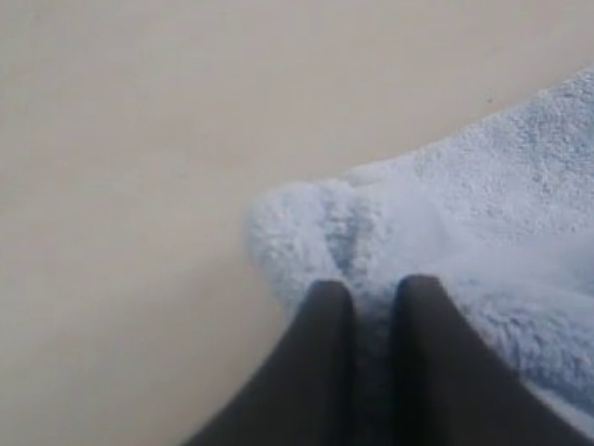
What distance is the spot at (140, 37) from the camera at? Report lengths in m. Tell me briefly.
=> The spot at (140, 37) appears at a camera distance of 0.448 m.
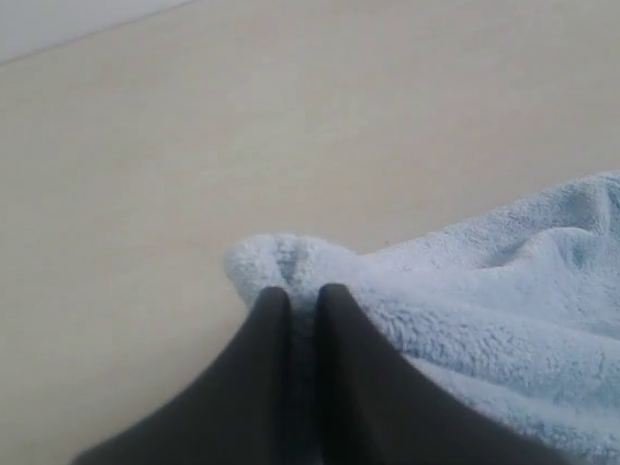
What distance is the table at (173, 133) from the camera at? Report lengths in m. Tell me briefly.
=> The table at (173, 133) appears at a camera distance of 0.517 m.
